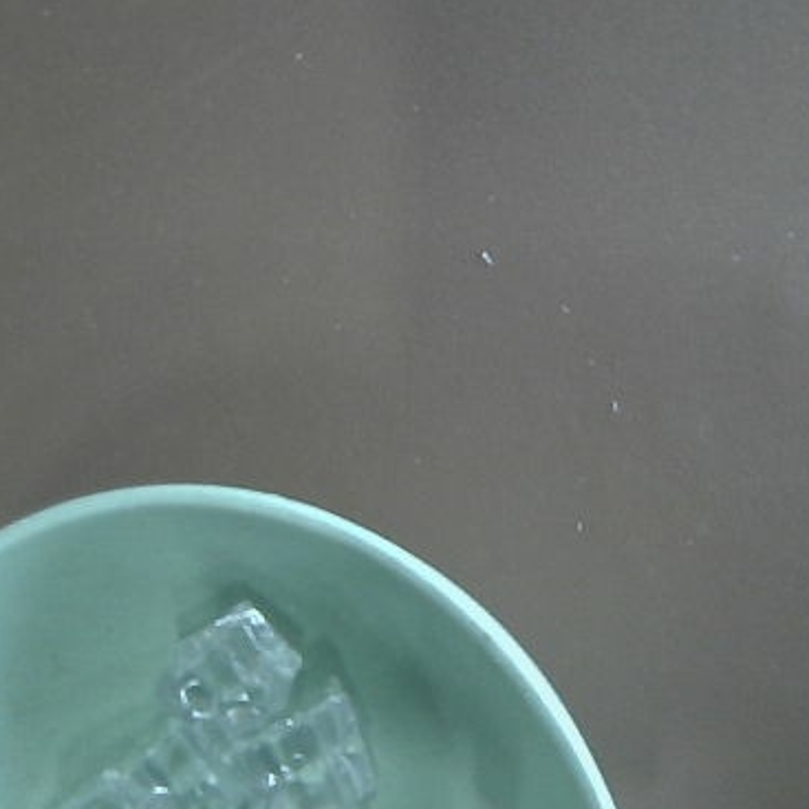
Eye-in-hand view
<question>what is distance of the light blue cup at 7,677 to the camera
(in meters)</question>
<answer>0.191</answer>
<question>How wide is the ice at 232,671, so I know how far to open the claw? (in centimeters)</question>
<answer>2.3</answer>
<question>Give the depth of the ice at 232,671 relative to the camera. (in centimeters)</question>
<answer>19.4</answer>
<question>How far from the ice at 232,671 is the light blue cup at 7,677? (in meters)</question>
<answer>0.041</answer>
